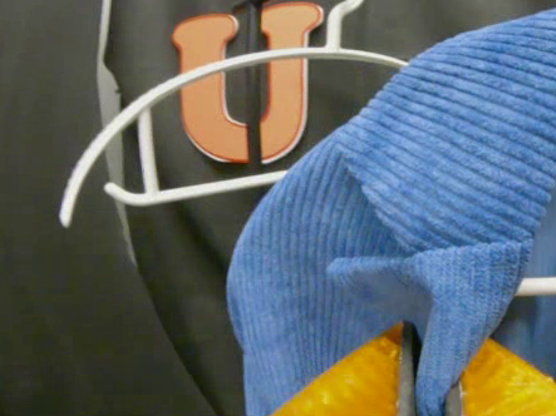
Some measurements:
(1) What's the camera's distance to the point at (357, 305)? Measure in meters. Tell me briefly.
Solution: Estimated at 0.133 metres.
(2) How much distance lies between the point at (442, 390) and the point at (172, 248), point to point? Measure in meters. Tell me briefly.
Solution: Close to 0.833 metres.
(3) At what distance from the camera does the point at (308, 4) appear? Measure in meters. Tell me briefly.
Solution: Depth: 0.534 metres.
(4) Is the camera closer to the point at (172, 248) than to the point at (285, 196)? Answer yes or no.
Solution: No
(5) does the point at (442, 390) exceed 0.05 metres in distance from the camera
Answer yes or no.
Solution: Yes
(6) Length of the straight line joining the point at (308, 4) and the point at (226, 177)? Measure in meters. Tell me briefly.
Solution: Roughly 0.362 metres in a straight line.
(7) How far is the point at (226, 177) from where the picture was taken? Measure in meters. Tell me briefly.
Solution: Close to 0.728 metres.
